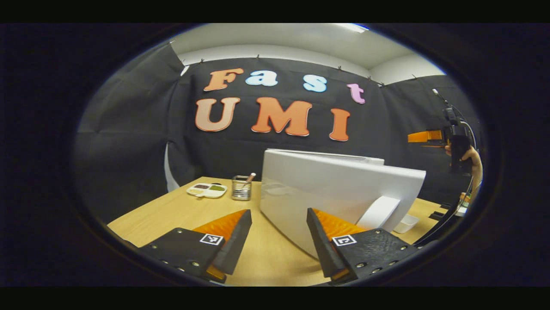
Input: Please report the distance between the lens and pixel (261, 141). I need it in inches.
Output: 34.7 inches
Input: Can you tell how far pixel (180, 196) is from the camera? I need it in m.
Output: 0.419 metres
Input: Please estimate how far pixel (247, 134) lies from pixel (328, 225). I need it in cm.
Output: 83.8 centimetres
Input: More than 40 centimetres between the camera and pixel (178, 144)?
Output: yes
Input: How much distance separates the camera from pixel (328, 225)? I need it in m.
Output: 0.101 metres
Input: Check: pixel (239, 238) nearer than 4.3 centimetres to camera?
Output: no
